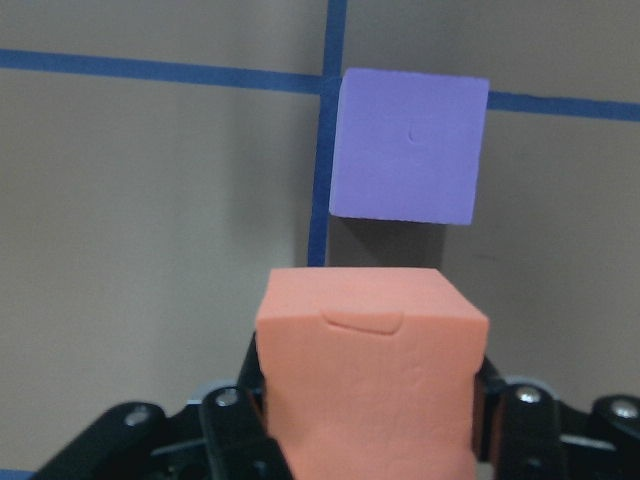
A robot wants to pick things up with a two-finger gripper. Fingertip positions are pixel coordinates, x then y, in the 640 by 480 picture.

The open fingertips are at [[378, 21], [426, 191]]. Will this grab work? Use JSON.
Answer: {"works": false, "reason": "finger_hits_object"}

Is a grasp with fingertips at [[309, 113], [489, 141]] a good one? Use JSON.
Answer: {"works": true}

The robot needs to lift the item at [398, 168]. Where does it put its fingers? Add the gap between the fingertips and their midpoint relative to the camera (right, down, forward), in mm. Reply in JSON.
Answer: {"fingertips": [[312, 144], [482, 160]], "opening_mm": 81, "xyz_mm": [33, -41, 221]}

